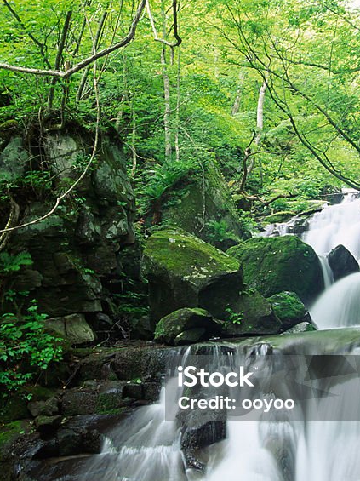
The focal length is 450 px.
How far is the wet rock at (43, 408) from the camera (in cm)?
533.6
